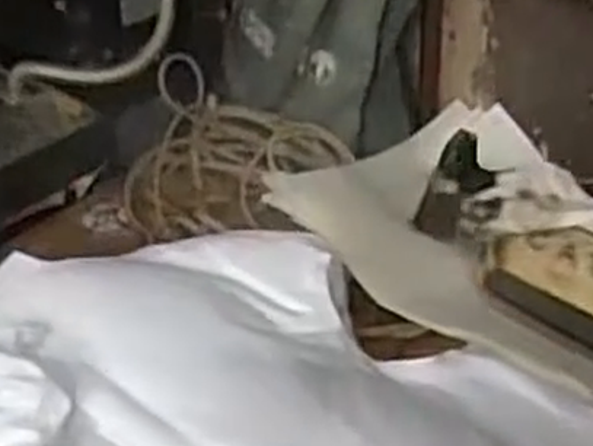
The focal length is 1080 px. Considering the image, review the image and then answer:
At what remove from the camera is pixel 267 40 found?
121.5cm

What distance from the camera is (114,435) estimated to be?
33.20 inches

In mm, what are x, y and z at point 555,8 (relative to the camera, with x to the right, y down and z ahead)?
(267, -221, 1129)

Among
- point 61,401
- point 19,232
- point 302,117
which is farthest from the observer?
point 302,117

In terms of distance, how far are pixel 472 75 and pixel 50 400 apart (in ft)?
2.039

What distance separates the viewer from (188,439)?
837 millimetres

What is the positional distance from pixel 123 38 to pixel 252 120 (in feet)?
0.540

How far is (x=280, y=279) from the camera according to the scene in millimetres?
965

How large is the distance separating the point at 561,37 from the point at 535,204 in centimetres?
83.5

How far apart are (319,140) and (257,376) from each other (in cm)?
38.0

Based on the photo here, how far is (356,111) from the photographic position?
1.155 m

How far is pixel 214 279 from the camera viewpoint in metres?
0.965

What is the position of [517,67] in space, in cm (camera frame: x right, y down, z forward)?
(24.0, -16.8, 118.3)

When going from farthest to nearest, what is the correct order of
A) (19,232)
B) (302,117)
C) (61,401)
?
(302,117)
(19,232)
(61,401)

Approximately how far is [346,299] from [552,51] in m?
0.375

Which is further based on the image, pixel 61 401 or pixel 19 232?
pixel 19 232

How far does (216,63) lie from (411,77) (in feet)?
0.723

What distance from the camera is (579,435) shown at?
0.830 metres

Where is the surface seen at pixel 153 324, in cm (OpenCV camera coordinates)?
(-12.1, 8.6, 91.7)

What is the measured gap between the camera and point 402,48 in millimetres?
1184

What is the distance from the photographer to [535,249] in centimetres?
36.5

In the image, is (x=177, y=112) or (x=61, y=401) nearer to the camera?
(x=61, y=401)
